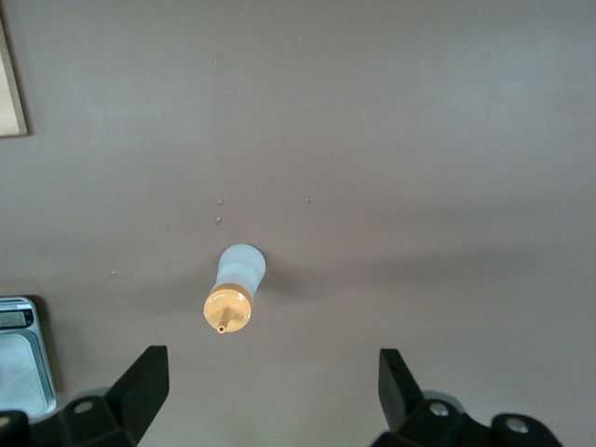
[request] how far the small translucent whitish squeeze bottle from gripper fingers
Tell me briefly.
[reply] approx 245mm
